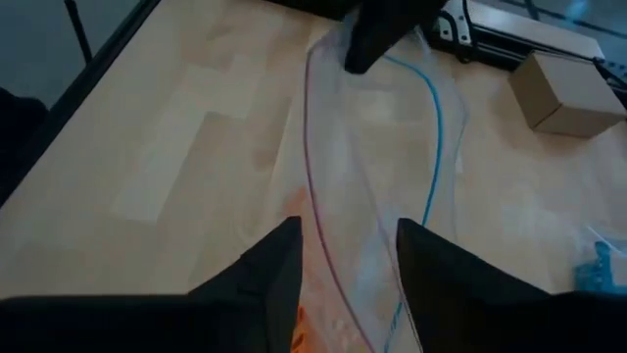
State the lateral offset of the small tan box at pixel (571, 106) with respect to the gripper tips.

12.5 inches to the right, more or less.

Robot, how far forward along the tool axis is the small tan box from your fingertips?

Approximately 12.4 inches.

